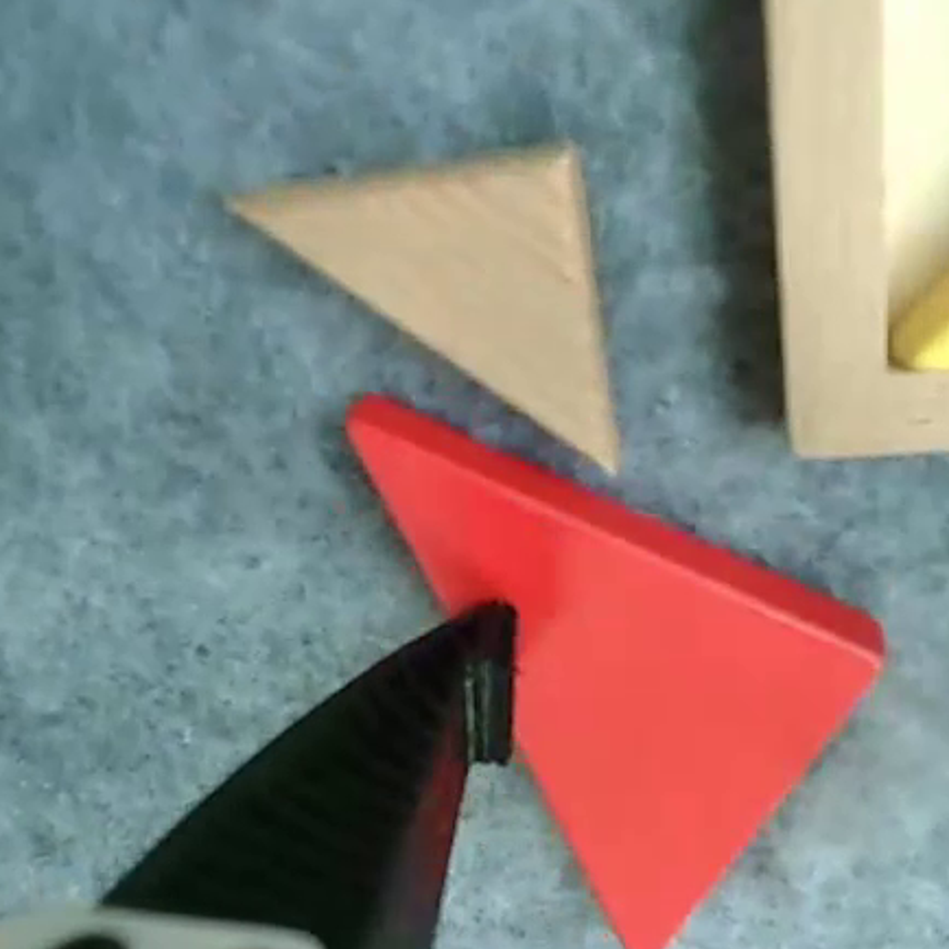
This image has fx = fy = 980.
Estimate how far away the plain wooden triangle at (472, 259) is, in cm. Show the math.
True span ≈ 2.4 cm
Edge pixels: (418, 339), (554, 143)
Span in pixels = √((554 − 418)² + (339 − 143)²) = 239 px
Distance from the camera = focal length × true span / span in pixels = 980 × 2.4 / 239 = 9.8 cm
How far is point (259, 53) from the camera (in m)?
0.098
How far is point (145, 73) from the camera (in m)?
0.101
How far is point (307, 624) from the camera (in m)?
0.132
